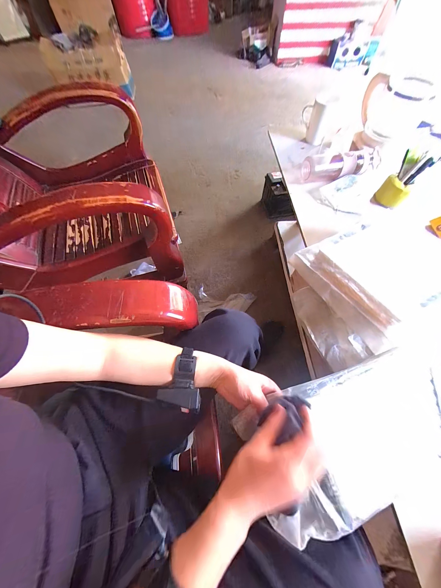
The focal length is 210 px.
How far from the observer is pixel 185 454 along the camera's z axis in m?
0.47

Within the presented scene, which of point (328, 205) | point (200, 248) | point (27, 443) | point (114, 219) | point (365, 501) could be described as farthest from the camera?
point (200, 248)

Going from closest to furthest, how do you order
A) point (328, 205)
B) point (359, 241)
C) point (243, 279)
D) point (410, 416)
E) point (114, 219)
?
1. point (410, 416)
2. point (359, 241)
3. point (328, 205)
4. point (114, 219)
5. point (243, 279)

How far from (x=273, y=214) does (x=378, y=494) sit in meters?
1.19

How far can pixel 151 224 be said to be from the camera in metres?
0.75

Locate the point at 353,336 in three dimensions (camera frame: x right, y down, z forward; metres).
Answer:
(0.286, 0.091, 0.447)

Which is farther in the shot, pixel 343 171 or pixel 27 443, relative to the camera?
pixel 343 171

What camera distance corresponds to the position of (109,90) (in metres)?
0.84

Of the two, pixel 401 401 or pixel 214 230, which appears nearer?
pixel 401 401

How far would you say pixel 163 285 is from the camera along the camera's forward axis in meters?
0.40

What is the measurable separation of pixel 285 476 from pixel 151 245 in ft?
2.17

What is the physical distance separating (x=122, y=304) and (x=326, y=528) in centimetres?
44.7

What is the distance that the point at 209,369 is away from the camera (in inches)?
14.17

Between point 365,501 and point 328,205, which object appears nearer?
point 365,501

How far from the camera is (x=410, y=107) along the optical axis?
0.69 m

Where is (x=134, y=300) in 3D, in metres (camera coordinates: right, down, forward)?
(-0.157, 0.012, 0.380)

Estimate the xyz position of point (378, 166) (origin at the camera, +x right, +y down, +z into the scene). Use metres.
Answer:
(0.531, -0.427, 0.699)

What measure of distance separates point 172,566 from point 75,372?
0.26 m

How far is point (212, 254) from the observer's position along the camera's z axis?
1165 millimetres

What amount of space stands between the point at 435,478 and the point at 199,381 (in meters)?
0.42

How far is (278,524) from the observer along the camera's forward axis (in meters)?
0.28

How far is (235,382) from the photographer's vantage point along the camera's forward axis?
0.34 metres

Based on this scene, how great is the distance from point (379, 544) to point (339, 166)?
1104 mm
